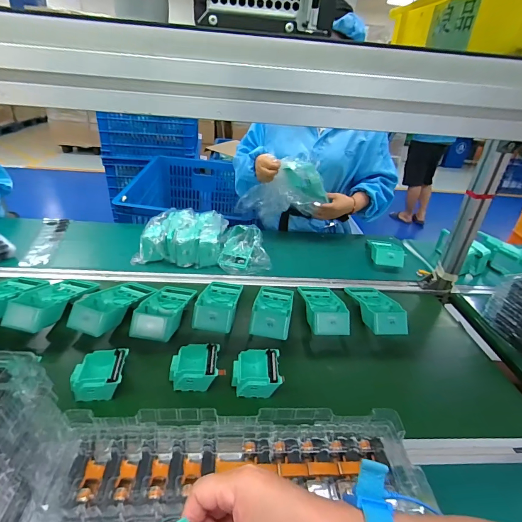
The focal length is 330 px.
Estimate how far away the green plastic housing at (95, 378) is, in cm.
54.9
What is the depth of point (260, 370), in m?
0.551
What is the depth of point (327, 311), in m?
0.737
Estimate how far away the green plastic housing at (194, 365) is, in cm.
57.4
